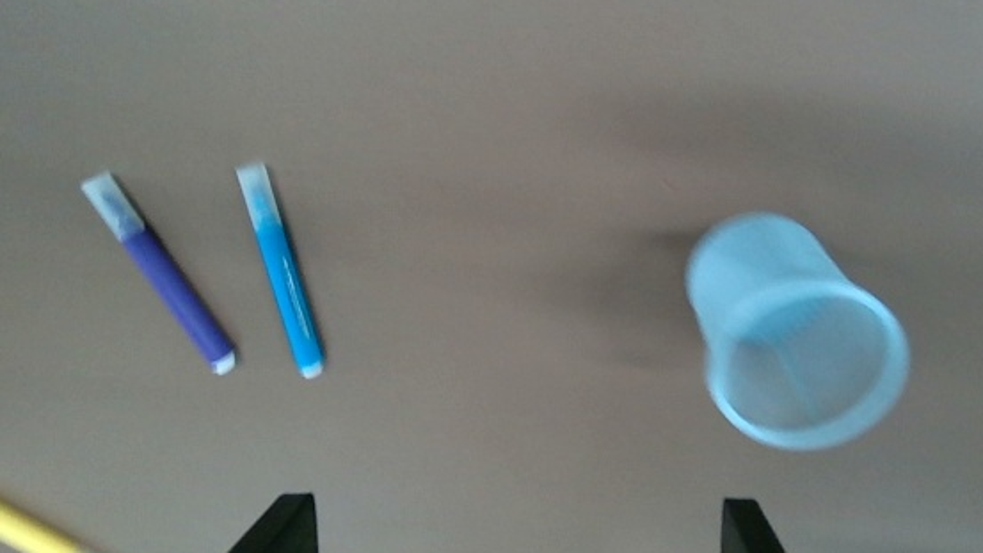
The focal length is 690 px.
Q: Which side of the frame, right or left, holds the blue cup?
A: right
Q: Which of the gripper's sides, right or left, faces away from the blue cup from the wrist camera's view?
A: left
